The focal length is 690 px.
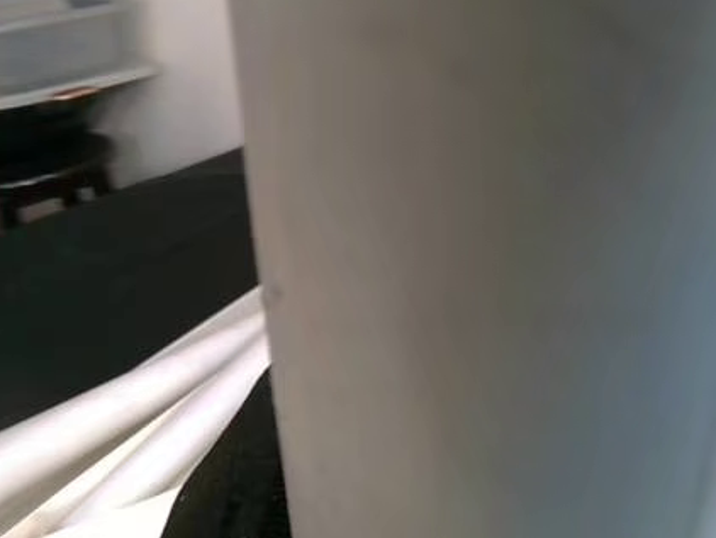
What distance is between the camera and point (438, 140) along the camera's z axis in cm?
4.7

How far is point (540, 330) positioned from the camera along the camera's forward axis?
0.162 feet

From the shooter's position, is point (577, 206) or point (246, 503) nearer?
point (577, 206)

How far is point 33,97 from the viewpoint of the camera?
2.950 ft

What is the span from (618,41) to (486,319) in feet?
0.069

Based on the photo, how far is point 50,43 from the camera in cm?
92.3

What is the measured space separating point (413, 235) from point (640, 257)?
0.016 m

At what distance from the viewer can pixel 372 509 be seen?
61mm

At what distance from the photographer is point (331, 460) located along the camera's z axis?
6.2 centimetres

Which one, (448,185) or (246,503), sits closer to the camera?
(448,185)

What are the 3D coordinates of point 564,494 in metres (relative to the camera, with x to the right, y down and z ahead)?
(0.017, 0.018, 0.054)

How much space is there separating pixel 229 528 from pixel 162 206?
2.320ft

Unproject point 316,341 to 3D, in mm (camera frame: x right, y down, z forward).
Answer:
(-3, 6, 59)

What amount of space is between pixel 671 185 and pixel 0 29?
99.7 centimetres

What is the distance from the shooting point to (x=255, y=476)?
71mm

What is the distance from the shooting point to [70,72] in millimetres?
947

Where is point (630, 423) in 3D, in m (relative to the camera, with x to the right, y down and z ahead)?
(0.021, 0.012, 0.052)

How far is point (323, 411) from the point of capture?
6.1cm
